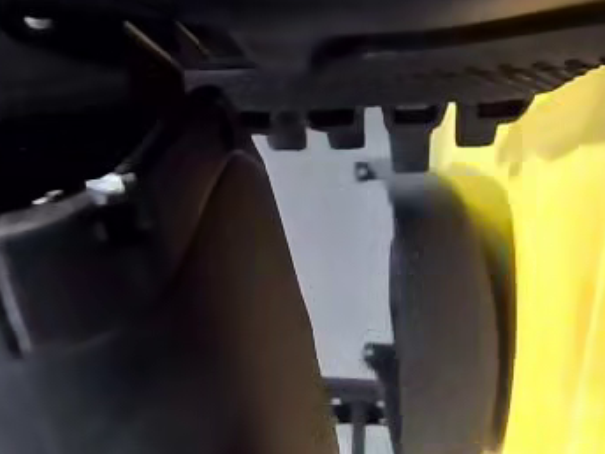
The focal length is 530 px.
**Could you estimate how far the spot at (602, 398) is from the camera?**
Approximately 0.106 metres

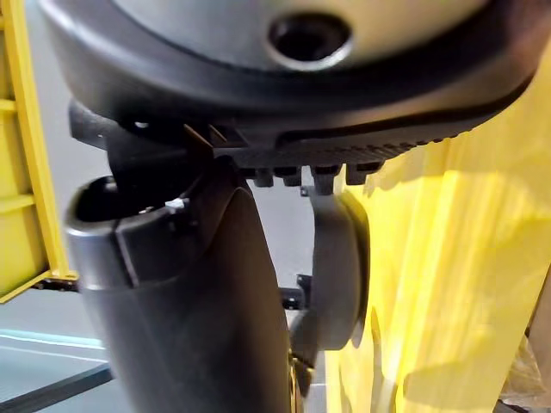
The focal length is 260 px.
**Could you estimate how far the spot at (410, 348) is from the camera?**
Approximately 0.109 metres

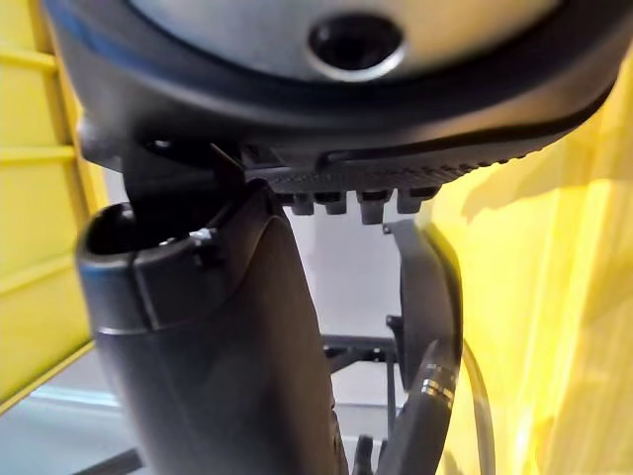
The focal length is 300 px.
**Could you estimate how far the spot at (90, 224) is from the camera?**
Approximately 0.063 metres

